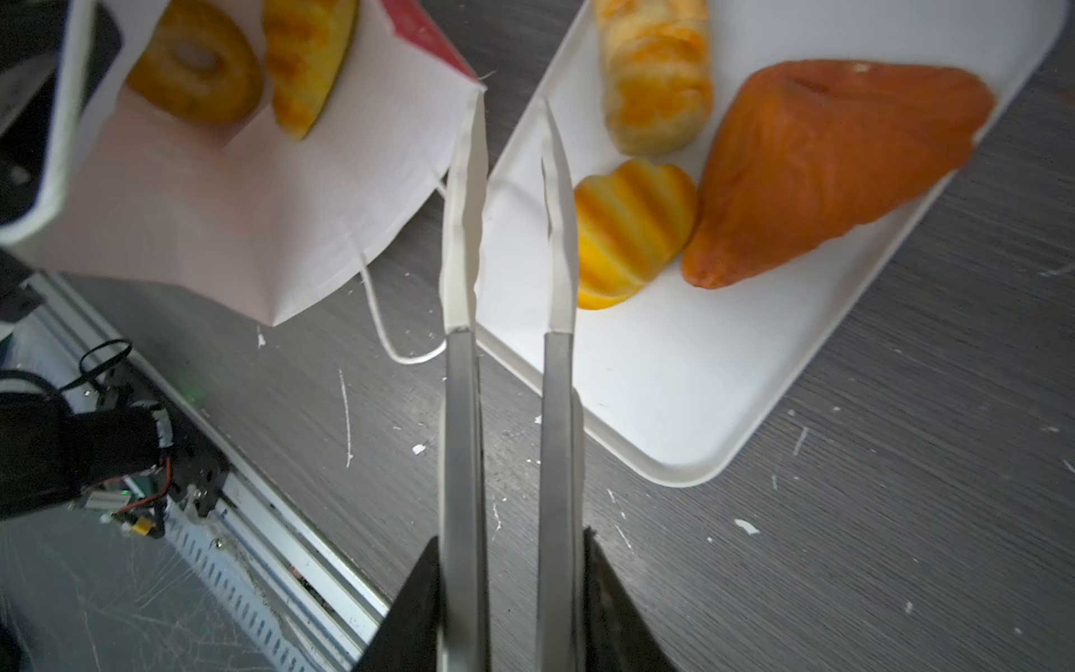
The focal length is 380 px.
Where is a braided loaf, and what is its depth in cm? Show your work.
Pixel: (654, 75)
Edge pixels: (602, 79), (711, 71)
Span in pixels = sqrt((711 - 602)**2 + (79 - 71)**2) = 109 px
Actual span ~ 5.7 cm
Distance = focal length * actual span / span in pixels = 380 * 5.7 / 109 = 19.9 cm
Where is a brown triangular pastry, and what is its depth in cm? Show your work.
Pixel: (826, 168)
Edge pixels: (780, 62), (857, 225)
Span in pixels = sqrt((857 - 780)**2 + (225 - 62)**2) = 180 px
Actual span ~ 9.0 cm
Distance = focal length * actual span / span in pixels = 380 * 9.0 / 180 = 19.0 cm
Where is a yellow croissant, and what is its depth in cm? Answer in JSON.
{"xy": [302, 58], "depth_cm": 26.8}
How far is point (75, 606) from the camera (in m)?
0.45
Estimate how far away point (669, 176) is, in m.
0.21
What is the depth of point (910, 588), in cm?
20.1
